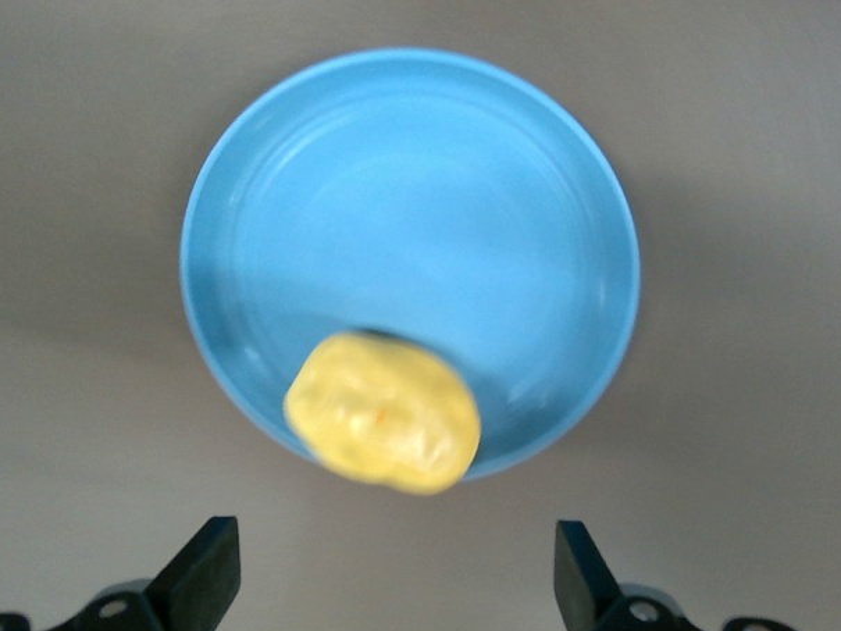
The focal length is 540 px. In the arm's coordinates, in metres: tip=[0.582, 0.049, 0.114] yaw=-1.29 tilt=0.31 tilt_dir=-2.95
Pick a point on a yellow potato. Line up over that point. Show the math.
Yellow potato: at (382, 410)
Where the gripper would land: (415, 393)
Error right in the picture ≈ -0.014 m
Error up in the picture ≈ -0.005 m
Picture right, in the arm's axes = (cos(yaw), sin(yaw)) = (cos(-1.29), sin(-1.29)) = (0.277, -0.961)
Picture up, in the arm's axes = (-sin(yaw), cos(yaw)) = (0.961, 0.277)
Move = error right · picture right + error up · picture up = -0.014 · (0.277, -0.961) + (-0.005) · (0.961, 0.277) = (-0.009, 0.012) m
Target = tip + move = (0.582, 0.049) + (-0.009, 0.012) = (0.573, 0.061) m
Length of the move = √((-0.009)² + 0.012²) = 0.015 m
Already lined up (within 0.02 m)? 0.015 < 0.02, so yes
